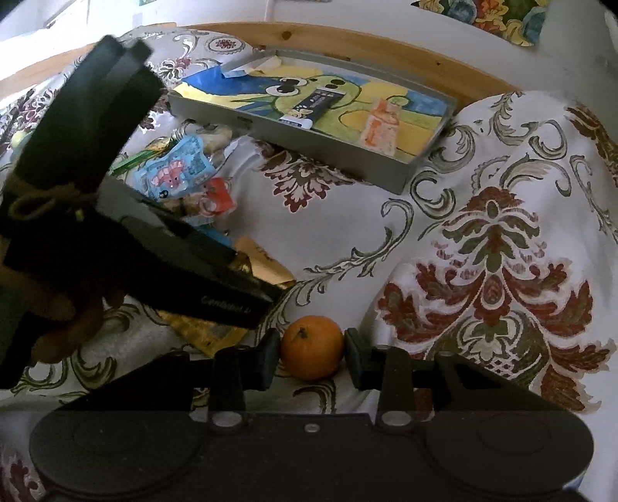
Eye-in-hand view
The camera is separated from the orange at 312,346 by 0.125m.
The photo places the soft floral cloth at 483,232 at a depth of 0.157m.
When point 340,265 and point 546,271 are compared by distance to the camera, the closer is point 546,271.
The distance from the camera to point 362,84 is 0.397m.
In this image, the depth of point 196,221 is roughly 0.245m.
As far as I can tell, point 223,403 is 0.062m from the camera.
